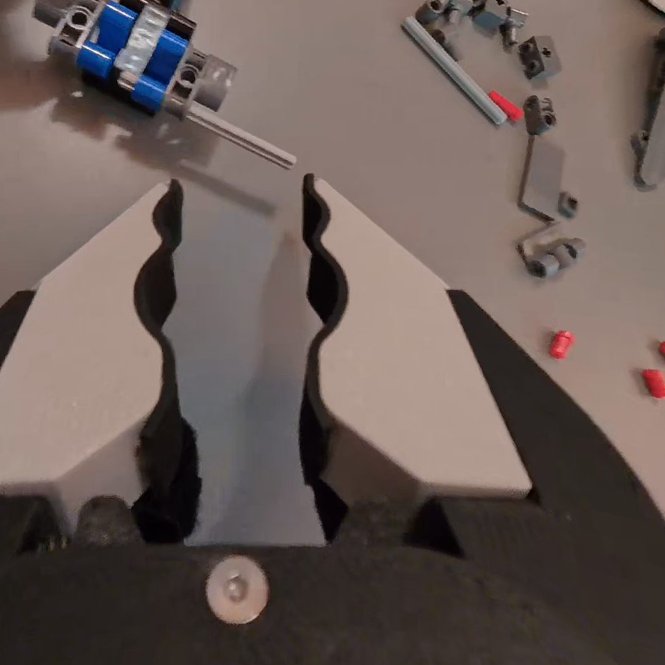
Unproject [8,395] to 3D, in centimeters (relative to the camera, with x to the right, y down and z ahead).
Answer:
(-4.6, 0.9, 6.9)

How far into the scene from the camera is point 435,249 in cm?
19.2

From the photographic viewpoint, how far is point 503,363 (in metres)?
0.087

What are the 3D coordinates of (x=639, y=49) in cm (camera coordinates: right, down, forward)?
(14.3, -13.7, 25.1)

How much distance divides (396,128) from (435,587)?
16.5 cm

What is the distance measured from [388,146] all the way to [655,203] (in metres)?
0.130

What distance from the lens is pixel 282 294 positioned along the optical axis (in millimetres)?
165

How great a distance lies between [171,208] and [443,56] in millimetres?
139

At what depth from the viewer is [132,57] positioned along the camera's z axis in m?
0.122

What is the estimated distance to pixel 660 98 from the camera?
0.239 metres

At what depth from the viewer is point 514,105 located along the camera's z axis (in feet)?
0.702

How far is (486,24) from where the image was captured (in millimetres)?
208

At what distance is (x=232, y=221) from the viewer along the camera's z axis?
0.158 metres

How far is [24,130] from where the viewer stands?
13.0cm

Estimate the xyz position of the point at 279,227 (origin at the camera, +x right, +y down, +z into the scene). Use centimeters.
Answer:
(-1.8, -3.6, 16.5)
